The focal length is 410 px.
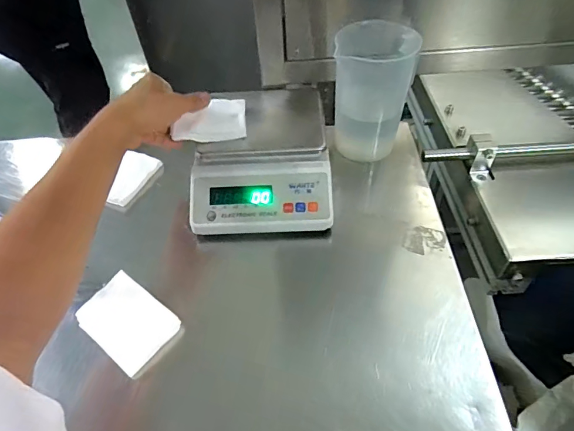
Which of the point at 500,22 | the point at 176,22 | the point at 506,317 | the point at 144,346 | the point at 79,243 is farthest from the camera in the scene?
the point at 176,22

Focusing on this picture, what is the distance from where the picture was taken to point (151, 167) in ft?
2.083

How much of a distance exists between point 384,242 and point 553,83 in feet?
1.544

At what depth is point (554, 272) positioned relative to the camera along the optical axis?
1.123 m

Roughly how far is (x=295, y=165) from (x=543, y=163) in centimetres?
47.0

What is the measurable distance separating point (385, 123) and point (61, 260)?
0.456 meters

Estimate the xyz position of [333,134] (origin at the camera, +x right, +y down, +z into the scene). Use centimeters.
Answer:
(7.4, -12.9, 64.7)

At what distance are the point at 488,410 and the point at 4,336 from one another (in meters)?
0.435

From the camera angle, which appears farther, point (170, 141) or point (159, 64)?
point (159, 64)

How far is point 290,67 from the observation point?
613mm

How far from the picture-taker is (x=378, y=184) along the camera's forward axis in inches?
26.76

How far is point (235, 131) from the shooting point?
55.0 cm

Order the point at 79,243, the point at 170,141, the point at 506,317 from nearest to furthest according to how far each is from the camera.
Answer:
the point at 79,243, the point at 170,141, the point at 506,317

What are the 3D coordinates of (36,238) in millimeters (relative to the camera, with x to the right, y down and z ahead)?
(-212, 20, 345)

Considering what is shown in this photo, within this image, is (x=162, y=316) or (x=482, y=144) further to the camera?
(x=482, y=144)

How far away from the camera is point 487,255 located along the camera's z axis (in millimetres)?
594

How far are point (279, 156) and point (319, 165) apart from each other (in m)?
0.057

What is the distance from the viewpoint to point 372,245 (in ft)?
2.259

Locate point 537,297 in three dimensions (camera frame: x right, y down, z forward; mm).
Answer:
(705, 230, 1146)

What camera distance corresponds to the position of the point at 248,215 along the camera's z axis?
532mm

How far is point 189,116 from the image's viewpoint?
0.555 m

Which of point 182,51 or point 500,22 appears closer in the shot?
point 500,22

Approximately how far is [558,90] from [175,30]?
57.48 inches
